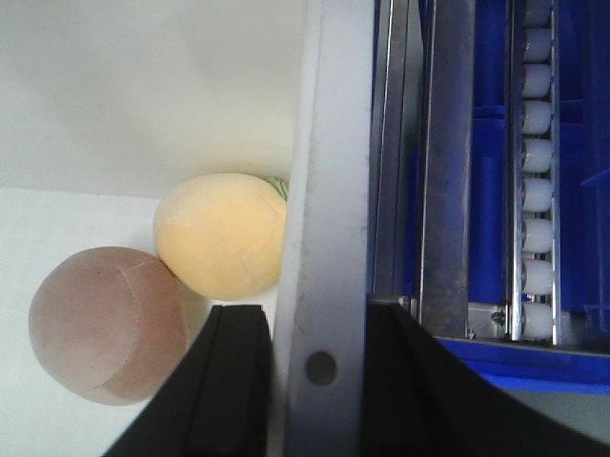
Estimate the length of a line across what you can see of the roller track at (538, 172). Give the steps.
True size ~ 4.5 cm
Edges: (508, 172), (558, 172)
Apparent size = 558 - 508 = 50 px
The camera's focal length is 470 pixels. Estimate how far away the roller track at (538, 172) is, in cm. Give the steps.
Depth = focal length * true size / apparent size = 470 * 4.5 / 50 = 42.3 cm
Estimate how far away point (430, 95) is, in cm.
40.3
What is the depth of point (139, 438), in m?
0.070
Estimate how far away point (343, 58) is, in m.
0.105
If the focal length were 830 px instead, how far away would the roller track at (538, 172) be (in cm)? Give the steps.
Depth = focal length * true size / apparent size = 830 * 4.5 / 50 = 74.7 cm
